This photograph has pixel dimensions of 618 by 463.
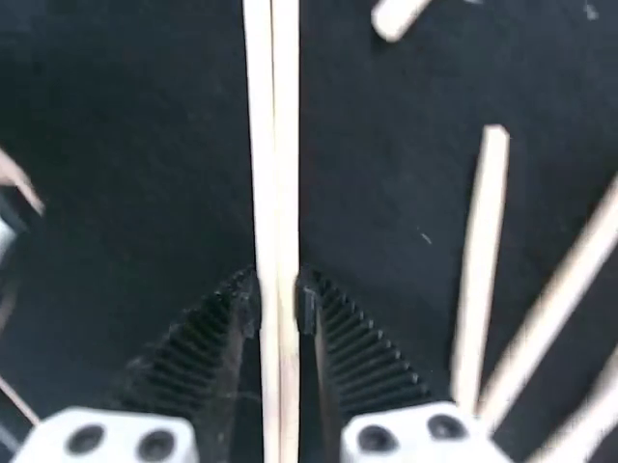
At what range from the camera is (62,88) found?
0.376 ft

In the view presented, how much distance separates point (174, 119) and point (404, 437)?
92 mm

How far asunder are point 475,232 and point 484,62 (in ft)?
0.14

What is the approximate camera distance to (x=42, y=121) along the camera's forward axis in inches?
4.66

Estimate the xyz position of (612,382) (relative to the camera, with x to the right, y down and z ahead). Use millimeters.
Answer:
(90, 46, 127)

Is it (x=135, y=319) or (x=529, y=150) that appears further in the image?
(x=135, y=319)

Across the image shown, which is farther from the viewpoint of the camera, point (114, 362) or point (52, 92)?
point (114, 362)

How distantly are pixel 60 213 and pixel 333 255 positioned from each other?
80 millimetres

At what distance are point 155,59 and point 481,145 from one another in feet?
0.28

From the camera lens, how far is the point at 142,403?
0.274 ft

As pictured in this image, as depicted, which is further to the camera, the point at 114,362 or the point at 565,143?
the point at 114,362

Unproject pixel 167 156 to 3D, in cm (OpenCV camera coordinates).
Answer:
(-3.7, -1.9, 12.0)

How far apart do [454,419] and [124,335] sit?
108 millimetres

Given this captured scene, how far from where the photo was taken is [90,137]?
119 millimetres

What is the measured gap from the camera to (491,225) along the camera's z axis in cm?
11.3

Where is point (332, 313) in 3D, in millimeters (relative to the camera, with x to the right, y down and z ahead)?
(7, 22, 109)

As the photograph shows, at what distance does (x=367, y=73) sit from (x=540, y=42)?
0.126ft

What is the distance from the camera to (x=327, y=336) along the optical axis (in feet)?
0.34

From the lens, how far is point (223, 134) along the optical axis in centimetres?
11.7

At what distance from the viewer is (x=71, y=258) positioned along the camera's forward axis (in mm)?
133

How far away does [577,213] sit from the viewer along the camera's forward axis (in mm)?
111
